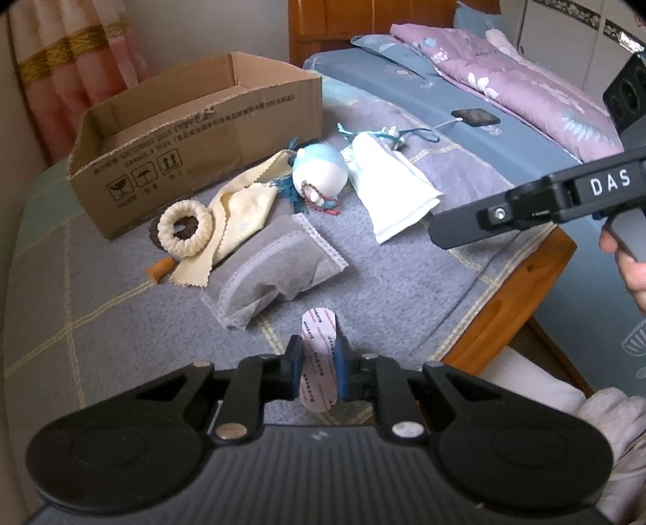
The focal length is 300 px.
By what amount is the spot at (219, 63) deeper than the spot at (253, 331)?
It's 7.5 inches farther away.
By what amount is the spot at (221, 218) deeper than the spot at (269, 442)?
It's 6.3 inches farther away.
By what amount is the spot at (109, 92) deeper than the spot at (500, 328)?
It's 12.1 inches farther away.
Let me check the distance from the spot at (109, 92) to the spot at (221, 218).
About 25.5 inches, straight-line.
I'd like to know the distance between the spot at (500, 328) and the spot at (266, 39).
Close to 52.1 inches.
How far does the spot at (266, 39) lie from the point of view of this shot?
Close to 38.0 inches.
Measure the straight-line distance from the spot at (219, 63) to the spot at (253, 331).
About 17.0 inches.
